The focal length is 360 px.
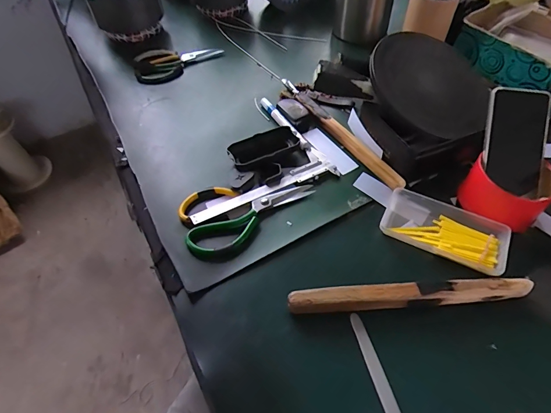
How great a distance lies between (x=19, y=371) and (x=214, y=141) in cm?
107.1

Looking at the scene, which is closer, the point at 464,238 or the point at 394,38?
the point at 464,238

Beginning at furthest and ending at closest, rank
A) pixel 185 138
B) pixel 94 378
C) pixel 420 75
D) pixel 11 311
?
pixel 11 311 → pixel 94 378 → pixel 185 138 → pixel 420 75

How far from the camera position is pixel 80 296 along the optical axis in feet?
4.294

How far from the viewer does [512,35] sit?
68.7cm

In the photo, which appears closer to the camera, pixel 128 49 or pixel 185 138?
pixel 185 138

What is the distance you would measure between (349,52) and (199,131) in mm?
428

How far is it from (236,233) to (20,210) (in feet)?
4.793

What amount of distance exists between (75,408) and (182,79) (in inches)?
40.07

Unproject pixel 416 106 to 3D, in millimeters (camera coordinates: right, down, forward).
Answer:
(209, -147, 522)

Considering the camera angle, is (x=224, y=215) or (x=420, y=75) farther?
(x=420, y=75)

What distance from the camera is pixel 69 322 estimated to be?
4.114ft

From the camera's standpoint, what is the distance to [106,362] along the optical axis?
1.123 m

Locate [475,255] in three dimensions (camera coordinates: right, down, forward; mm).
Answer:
(254, 62, 448)

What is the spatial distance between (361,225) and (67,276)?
1.262m

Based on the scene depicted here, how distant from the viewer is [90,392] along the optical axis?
3.550 ft

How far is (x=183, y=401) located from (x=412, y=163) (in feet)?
1.564

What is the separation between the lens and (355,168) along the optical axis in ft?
1.821

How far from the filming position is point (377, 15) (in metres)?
0.766

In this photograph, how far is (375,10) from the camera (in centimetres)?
75.7

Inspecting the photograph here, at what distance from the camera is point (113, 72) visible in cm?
78.8

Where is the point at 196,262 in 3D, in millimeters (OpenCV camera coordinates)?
(-101, 72, 457)

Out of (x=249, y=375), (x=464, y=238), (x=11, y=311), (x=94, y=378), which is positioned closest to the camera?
(x=249, y=375)
